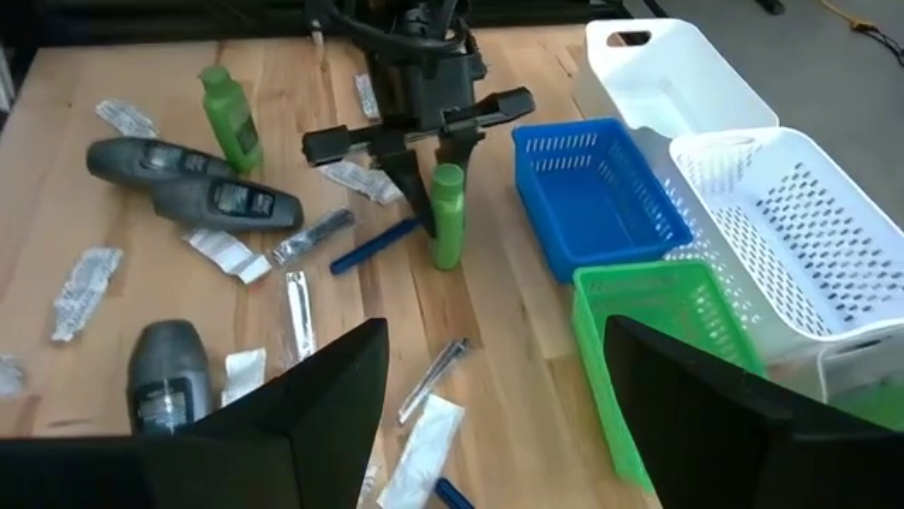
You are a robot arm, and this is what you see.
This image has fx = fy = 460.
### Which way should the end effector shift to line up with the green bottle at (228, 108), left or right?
Left

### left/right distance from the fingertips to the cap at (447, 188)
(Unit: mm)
21 mm left

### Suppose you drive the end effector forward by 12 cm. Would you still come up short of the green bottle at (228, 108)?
Yes

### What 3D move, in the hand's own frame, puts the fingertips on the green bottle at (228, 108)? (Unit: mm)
207 mm left; 36 mm up; 304 mm forward

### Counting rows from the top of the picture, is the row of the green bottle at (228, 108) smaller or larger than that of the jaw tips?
Smaller

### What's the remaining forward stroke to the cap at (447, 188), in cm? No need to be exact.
About 22 cm

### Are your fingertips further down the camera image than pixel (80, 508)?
No

